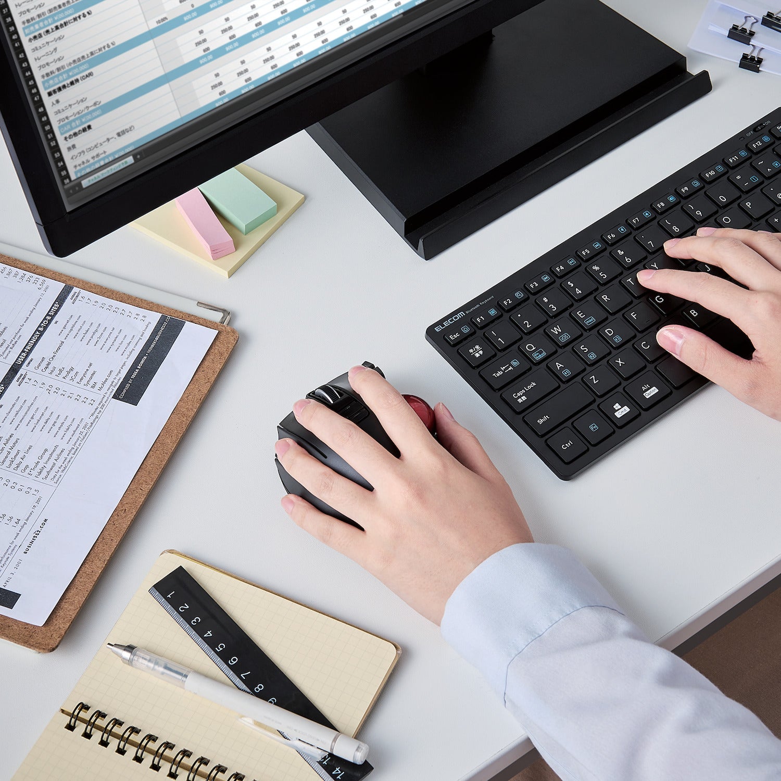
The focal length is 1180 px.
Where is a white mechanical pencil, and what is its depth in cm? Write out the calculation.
Pixel: (245, 704)
Endpoints: (109, 645), (367, 755)
Size in pixels = sqrt((367 - 109)^2 + (755 - 645)^2) = 280 px
Actual size ≈ 14.0 cm
Depth = focal length * actual size / size in pixels = 1180 * 14.0 / 280 = 59.0 cm
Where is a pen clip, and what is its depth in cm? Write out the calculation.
Pixel: (284, 739)
Endpoints: (239, 718), (326, 756)
Size in pixels = sqrt((326 - 239)^2 + (756 - 718)^2) = 95 px
Actual size ≈ 4.7 cm
Depth = focal length * actual size / size in pixels = 1180 * 4.7 / 95 = 58.4 cm
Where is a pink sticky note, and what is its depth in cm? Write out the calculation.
Pixel: (204, 224)
Endpoints: (184, 193), (225, 254)
Size in pixels = sqrt((225 - 184)^2 + (254 - 193)^2) = 73 px
Actual size ≈ 4.6 cm
Depth = focal length * actual size / size in pixels = 1180 * 4.6 / 73 = 74.4 cm
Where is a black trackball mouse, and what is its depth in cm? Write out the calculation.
Pixel: (323, 452)
Endpoints: (290, 493), (383, 374)
Size in pixels = sqrt((383 - 290)^2 + (493 - 374)^2) = 151 px
Actual size ≈ 8.3 cm
Depth = focal length * actual size / size in pixels = 1180 * 8.3 / 151 = 64.9 cm
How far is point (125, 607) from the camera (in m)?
0.630
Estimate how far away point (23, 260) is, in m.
0.749
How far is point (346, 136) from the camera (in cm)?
78.3
